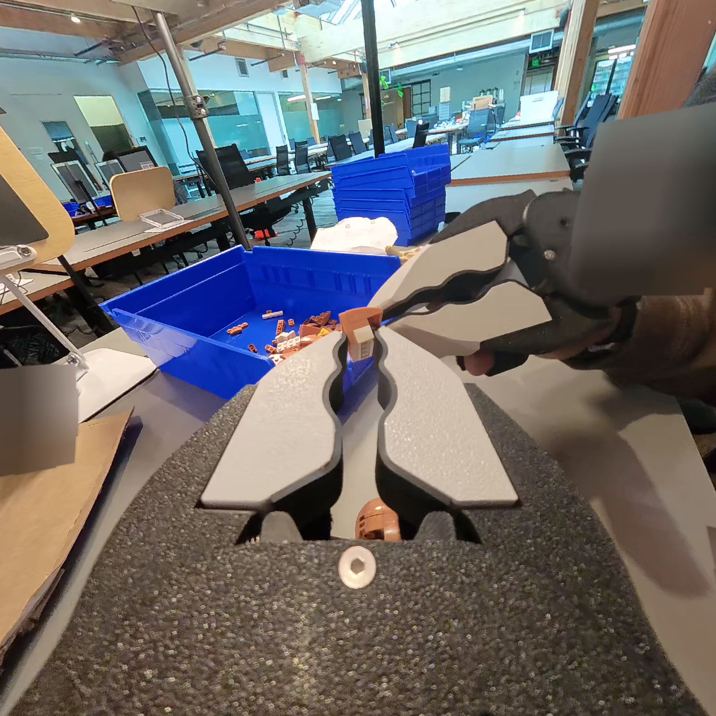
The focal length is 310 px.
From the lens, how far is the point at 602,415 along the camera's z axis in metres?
0.266

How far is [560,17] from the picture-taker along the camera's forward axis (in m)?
4.724

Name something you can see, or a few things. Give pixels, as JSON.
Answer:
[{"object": "blue bin", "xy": [179, 326]}]

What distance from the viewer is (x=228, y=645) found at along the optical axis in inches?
1.66

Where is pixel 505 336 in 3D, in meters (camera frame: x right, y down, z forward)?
(0.073, -0.011, 0.152)

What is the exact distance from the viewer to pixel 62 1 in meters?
4.180

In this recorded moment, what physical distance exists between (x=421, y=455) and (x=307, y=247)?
353.9 centimetres

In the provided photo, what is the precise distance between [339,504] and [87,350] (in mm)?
498

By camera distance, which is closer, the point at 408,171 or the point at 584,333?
the point at 584,333

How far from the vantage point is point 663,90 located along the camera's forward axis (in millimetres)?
1076

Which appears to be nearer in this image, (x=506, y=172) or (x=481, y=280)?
(x=481, y=280)

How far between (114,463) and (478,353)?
13.43 inches

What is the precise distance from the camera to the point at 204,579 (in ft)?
0.160

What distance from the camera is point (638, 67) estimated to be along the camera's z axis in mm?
1086

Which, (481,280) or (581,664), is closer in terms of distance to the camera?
(581,664)

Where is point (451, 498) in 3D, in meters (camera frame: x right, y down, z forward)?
(0.019, 0.029, 0.064)

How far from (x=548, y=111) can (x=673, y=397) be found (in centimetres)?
673.0

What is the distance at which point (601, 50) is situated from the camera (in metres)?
4.499
